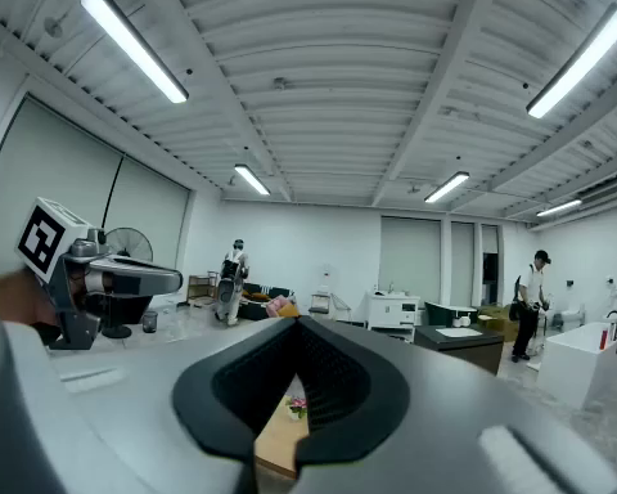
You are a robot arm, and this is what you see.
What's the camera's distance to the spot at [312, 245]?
4.56 m.
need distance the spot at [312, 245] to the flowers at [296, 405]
3.79 m.
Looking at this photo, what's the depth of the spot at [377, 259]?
4.37 m.
